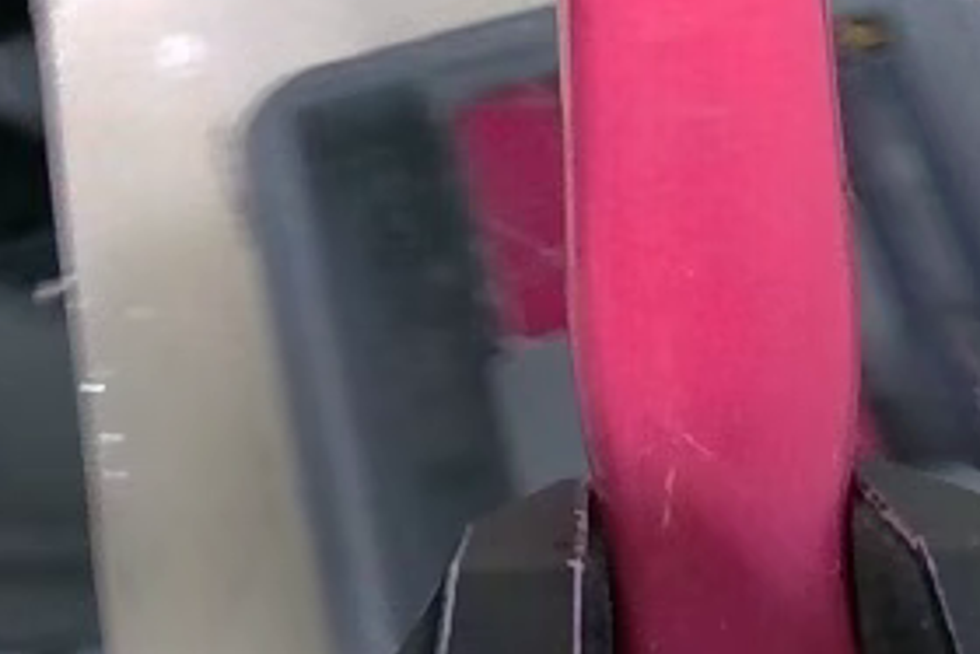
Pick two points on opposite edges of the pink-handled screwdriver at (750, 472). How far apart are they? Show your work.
Real span ~ 1.8 cm
Endpoints: (593, 485), (851, 465)
Span in pixels = sqrt((851 - 593)**2 + (485 - 465)**2) = 259 px
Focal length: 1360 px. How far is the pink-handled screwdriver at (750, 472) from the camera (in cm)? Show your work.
Distance = focal length * real span / span in pixels = 1360 * 1.8 / 259 = 9.5 cm
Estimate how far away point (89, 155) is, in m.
0.243
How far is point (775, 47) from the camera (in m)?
0.101
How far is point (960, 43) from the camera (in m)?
0.211
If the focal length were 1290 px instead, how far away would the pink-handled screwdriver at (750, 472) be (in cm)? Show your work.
Distance = focal length * real span / span in pixels = 1290 * 1.8 / 259 = 9.0 cm
